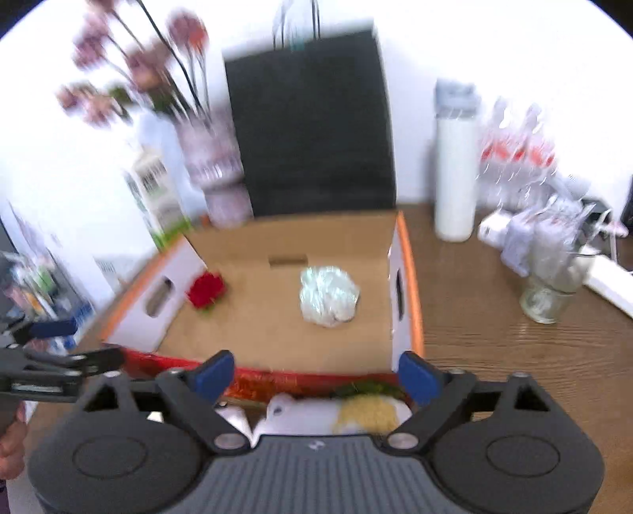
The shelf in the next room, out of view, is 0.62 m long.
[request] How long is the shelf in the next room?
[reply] The shelf in the next room is 0.62 m long.
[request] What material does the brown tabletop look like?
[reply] wood
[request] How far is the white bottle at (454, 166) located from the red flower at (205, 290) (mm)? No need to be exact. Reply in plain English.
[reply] That's roughly 378 mm.
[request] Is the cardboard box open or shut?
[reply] open at the top
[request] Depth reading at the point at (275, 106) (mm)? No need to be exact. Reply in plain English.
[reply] It's 397 mm away.
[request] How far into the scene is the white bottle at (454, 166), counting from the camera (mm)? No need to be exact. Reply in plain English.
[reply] Somewhere near 346 mm.
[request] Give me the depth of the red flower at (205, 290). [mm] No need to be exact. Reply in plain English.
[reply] I'd say 378 mm.
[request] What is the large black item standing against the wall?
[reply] a paper gift bag
